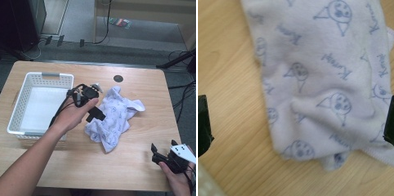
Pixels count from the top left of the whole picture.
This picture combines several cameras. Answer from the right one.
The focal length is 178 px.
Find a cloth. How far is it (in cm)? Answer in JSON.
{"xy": [326, 74], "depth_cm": 14.9}
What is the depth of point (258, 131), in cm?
19.7
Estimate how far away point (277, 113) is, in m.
0.184
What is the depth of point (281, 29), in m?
0.157
